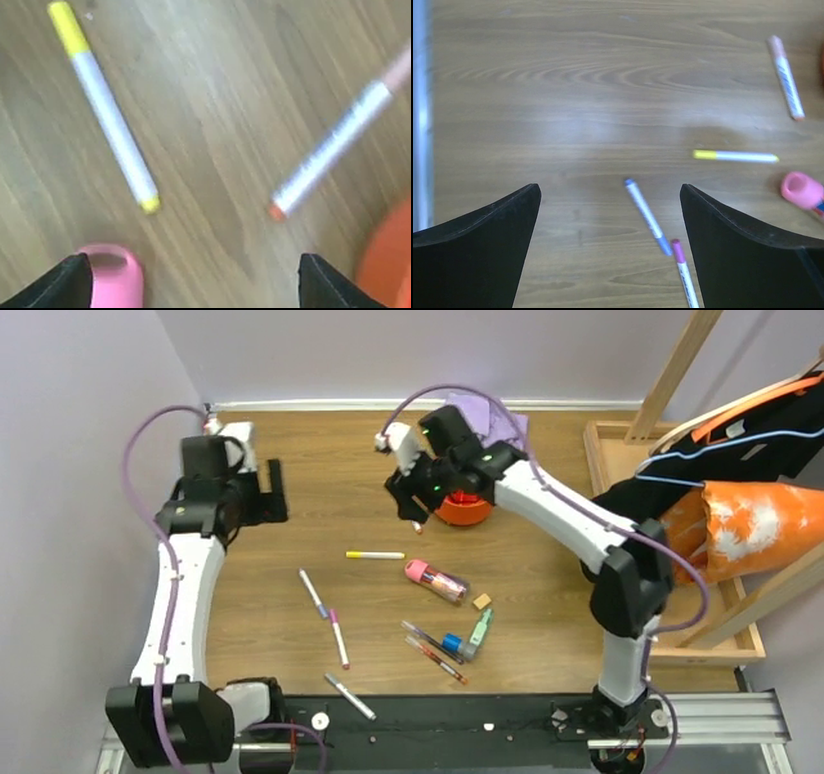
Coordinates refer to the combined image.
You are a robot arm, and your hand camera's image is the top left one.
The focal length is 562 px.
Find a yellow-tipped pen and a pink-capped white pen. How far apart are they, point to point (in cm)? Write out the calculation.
Yellow-tipped pen: at (103, 104), depth ≈ 30.4 cm
Pink-capped white pen: at (348, 130), depth ≈ 30.2 cm
Gap in the image plane ≈ 13.3 cm
Depth gap = 30.4 - 30.2 = 0.2 cm
Total distance = √(gap in the image plane² + depth gap²) = √(13.3² + 0.2²) = 13.3 cm
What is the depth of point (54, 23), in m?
0.303
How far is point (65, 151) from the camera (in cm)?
31.3
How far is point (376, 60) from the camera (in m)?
0.309
